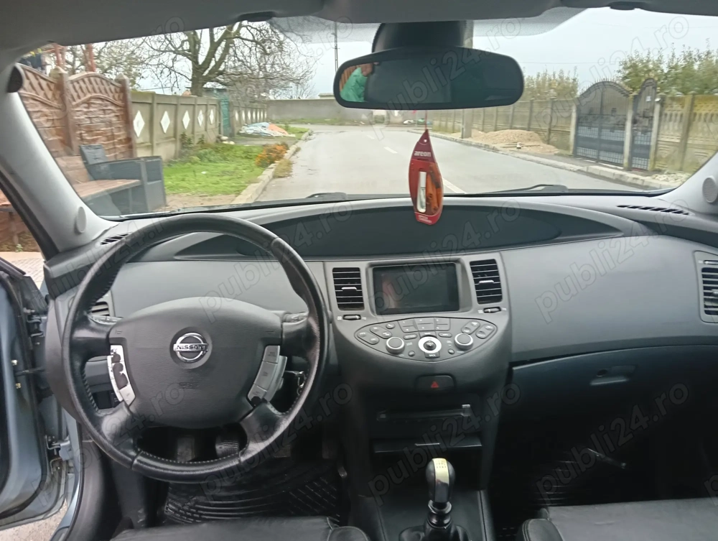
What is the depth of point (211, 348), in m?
0.784
